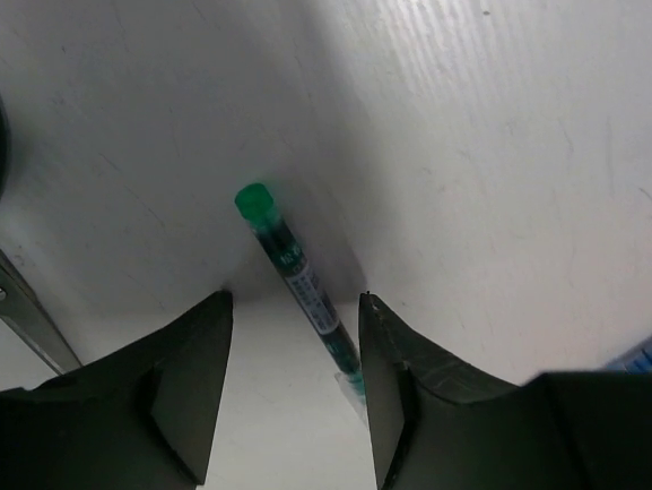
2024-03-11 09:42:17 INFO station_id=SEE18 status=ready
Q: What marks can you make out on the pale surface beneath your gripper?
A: It has fine scratches and a few small dark specks.
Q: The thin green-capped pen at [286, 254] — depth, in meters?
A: 0.129
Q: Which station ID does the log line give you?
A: SEE18
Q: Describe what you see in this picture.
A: Two black gripper jaws reach over a pale, scuffed surface where a slim green-ended tube lies, with part of a metal tool at the left and a bit of something blue at the right.
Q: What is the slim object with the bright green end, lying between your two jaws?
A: A thin pen-like tube
